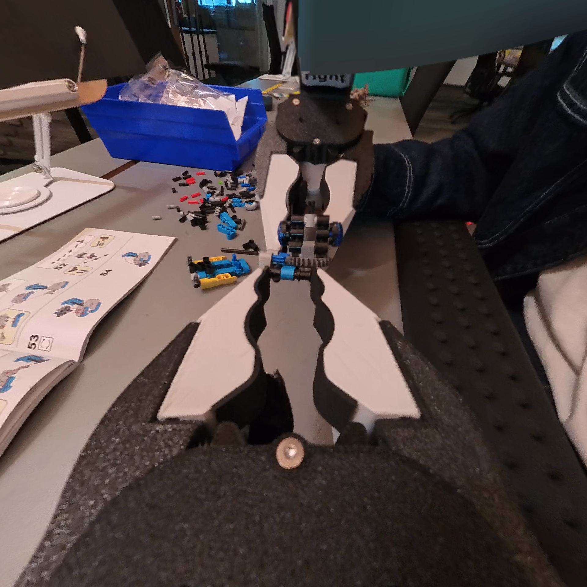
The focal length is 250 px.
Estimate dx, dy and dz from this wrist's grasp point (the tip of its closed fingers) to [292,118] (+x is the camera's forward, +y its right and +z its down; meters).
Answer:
(0.047, -0.001, -0.128)

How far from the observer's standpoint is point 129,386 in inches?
2.72

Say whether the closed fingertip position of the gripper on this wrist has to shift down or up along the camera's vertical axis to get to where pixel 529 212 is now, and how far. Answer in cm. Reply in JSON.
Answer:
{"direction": "up", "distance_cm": 7.2}

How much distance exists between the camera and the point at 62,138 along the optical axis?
2303mm

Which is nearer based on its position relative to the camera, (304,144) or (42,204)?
(304,144)

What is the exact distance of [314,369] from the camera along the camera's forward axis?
0.21 m

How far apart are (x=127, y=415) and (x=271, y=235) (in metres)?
0.14

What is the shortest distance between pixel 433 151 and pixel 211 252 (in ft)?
1.04

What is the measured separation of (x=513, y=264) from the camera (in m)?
0.31

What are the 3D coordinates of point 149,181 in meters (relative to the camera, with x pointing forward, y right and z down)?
(0.444, -0.259, -0.203)

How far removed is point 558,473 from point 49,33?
644mm

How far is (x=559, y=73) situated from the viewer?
0.25 m

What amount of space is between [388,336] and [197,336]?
0.220 feet

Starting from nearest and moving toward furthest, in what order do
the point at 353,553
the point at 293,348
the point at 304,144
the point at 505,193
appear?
the point at 353,553 → the point at 304,144 → the point at 293,348 → the point at 505,193

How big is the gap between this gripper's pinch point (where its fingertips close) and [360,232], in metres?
0.24

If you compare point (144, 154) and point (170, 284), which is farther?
point (144, 154)

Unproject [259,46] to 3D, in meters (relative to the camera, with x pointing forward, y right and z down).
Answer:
(4.832, -0.663, -4.843)

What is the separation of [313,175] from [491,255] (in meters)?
0.27

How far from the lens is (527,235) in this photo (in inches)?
11.29

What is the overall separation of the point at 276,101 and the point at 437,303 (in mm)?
1061

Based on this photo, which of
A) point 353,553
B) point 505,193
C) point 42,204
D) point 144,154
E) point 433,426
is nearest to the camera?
point 353,553

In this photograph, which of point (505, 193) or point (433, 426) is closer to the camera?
point (433, 426)

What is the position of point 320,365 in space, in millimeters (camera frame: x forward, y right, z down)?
(77, 8, 22)

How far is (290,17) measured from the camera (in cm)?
105.2

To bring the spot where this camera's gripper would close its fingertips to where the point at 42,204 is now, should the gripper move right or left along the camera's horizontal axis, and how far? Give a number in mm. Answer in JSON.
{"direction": "left", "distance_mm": 375}

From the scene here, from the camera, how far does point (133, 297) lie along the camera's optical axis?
0.852 feet

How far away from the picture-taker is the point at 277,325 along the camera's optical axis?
0.24m
